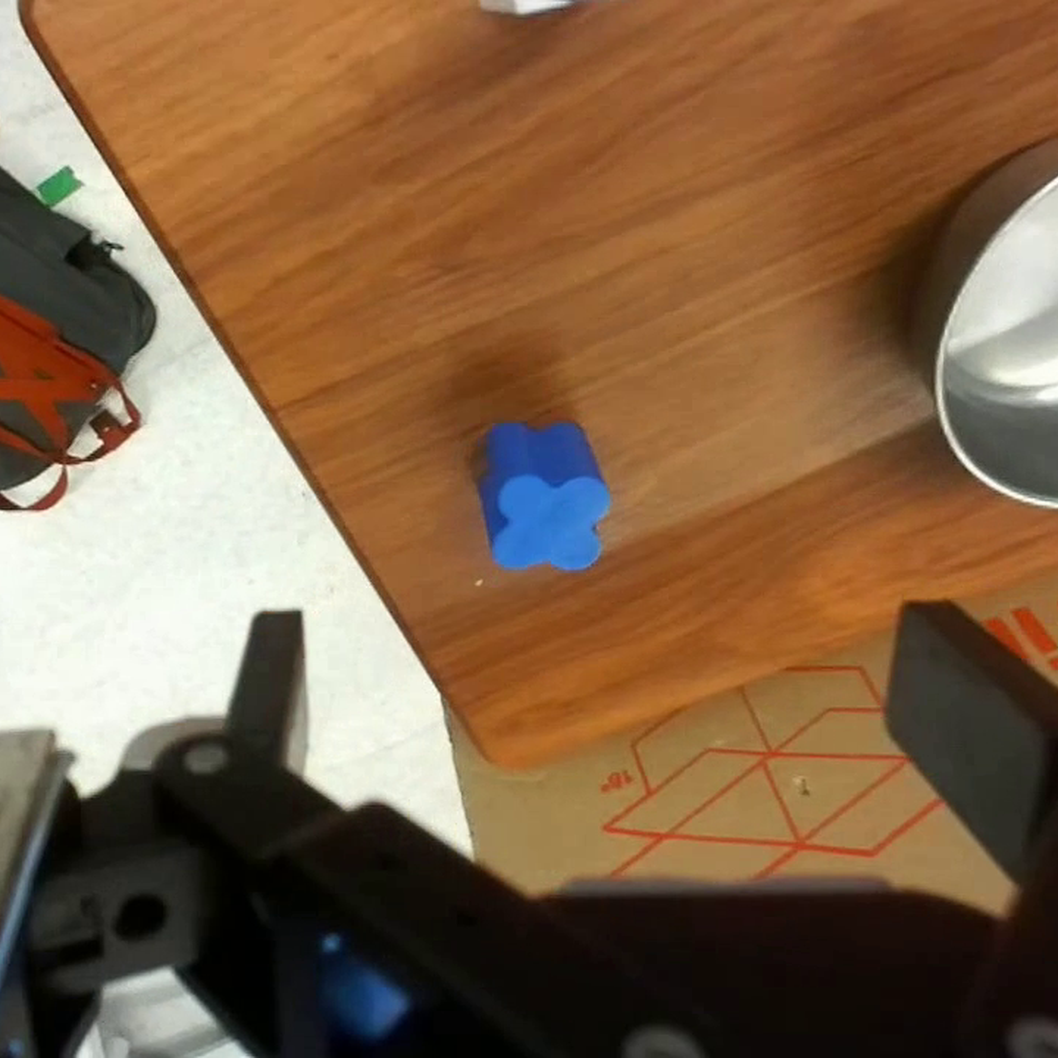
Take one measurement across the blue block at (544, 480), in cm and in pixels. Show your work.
Real size ~ 4.7 cm
Edges: (544, 426), (544, 565)
Size in the image = 565 - 426 = 139 px
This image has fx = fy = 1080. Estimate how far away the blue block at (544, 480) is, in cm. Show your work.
Distance = focal length * real size / size in the image = 1080 * 4.7 / 139 = 36.5 cm
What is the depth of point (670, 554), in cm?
41.0
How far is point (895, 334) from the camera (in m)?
0.366
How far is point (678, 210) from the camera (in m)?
0.340
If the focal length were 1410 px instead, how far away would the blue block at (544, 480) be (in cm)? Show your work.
Distance = focal length * real size / size in the image = 1410 * 4.7 / 139 = 47.7 cm
